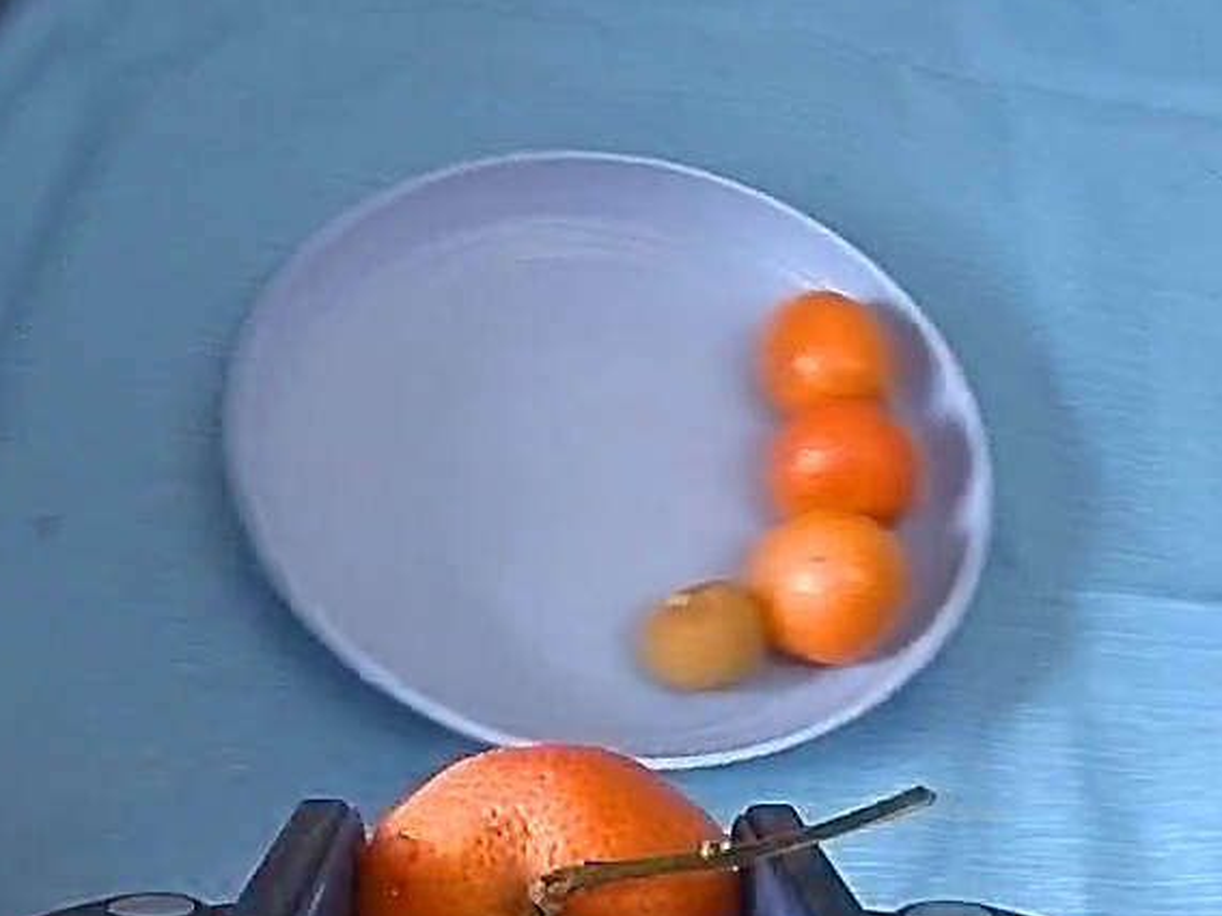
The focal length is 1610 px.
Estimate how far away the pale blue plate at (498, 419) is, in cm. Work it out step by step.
Actual span ≈ 19.6 cm
Edges: (224, 401), (990, 512)
Apparent span = √((990 − 224)² + (512 − 401)²) = 774 px
Depth = focal length × actual span ÷ apparent span = 1610 × 19.6 ÷ 774 = 40.8 cm
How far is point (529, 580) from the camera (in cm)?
39.7
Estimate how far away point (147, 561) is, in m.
0.395
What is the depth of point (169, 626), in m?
0.385
